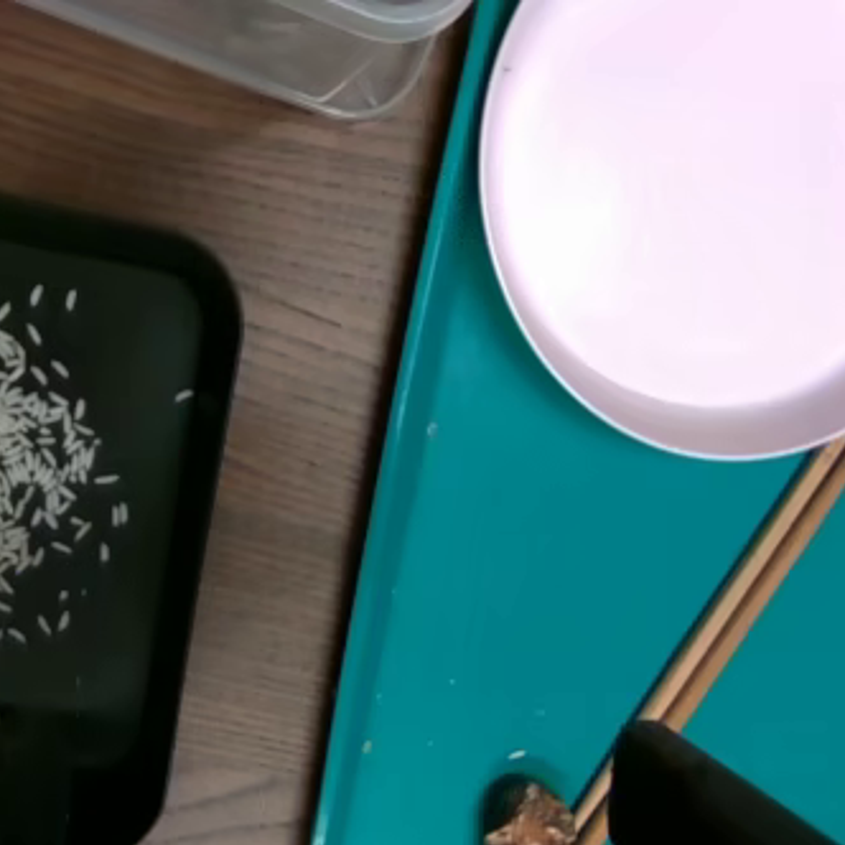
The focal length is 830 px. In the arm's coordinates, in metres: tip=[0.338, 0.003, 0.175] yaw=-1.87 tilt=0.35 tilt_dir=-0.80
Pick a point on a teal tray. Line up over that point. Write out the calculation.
Teal tray: at (558, 538)
Going straight down, the gripper lands at: (244, 482)
Error right in the image ≈ 0.111 m
Error up in the image ≈ -0.022 m
Image right, in the arm's axes = (cos(yaw), sin(yaw)) = (cos(-1.87), sin(-1.87)) = (-0.295, -0.956)
Image up, in the arm's axes = (-sin(yaw), cos(yaw)) = (0.956, -0.295)
Move = error right × image right + error up × image up = 0.111 × (-0.295, -0.956) + (-0.022) × (0.956, -0.295) = (-0.054, -0.100) m
New position = tip + move = (0.338, 0.003) + (-0.054, -0.100) = (0.284, -0.097) m
Length of the move = √((-0.054)² + (-0.100)²) = 0.114 m
Lined up to begin with (within 0.02 m)? 0.114 ≥ 0.02, so no
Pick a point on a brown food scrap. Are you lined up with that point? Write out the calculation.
Brown food scrap: at (530, 843)
Going straight down, the gripper lands at: (244, 482)
Error right in the image ≈ 0.100 m
Error up in the image ≈ -0.130 m
Image right, in the arm's axes = (cos(yaw), sin(yaw)) = (cos(-1.87), sin(-1.87)) = (-0.295, -0.956)
Image up, in the arm's axes = (-sin(yaw), cos(yaw)) = (0.956, -0.295)
Move = error right × image right + error up × image up = 0.100 × (-0.295, -0.956) + (-0.130) × (0.956, -0.295) = (-0.154, -0.057) m
New position = tip + move = (0.338, 0.003) + (-0.154, -0.057) = (0.184, -0.054) m
Length of the move = √((-0.154)² + (-0.057)²) = 0.164 m
Lined up (within 0.02 m)? 0.164 ≥ 0.02, so no
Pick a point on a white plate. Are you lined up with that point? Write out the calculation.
White plate: at (752, 151)
Going straight down, the gripper lands at: (244, 482)
Error right in the image ≈ 0.171 m
Error up in the image ≈ 0.110 m
Image right, in the arm's axes = (cos(yaw), sin(yaw)) = (cos(-1.87), sin(-1.87)) = (-0.295, -0.956)
Image up, in the arm's axes = (-sin(yaw), cos(yaw)) = (0.956, -0.295)
Move = error right × image right + error up × image up = 0.171 × (-0.295, -0.956) + 0.110 × (0.956, -0.295) = (0.055, -0.196) m
New position = tip + move = (0.338, 0.003) + (0.055, -0.196) = (0.393, -0.193) m
Length of the move = √(0.055² + (-0.196)²) = 0.204 m
Lined up (within 0.02 m)? 0.204 ≥ 0.02, so no
